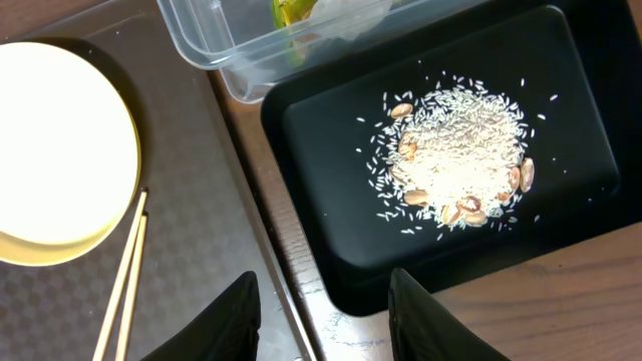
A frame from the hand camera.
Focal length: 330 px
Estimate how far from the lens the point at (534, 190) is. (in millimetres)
Approx. 272 millimetres

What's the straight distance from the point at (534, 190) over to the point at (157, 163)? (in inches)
Approx. 12.8 inches

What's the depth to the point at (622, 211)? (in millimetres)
Approx. 260 millimetres

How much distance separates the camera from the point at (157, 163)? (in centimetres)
Approx. 28.5 centimetres

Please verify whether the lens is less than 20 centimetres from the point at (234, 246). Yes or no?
No

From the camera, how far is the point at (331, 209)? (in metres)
Approx. 0.282 metres

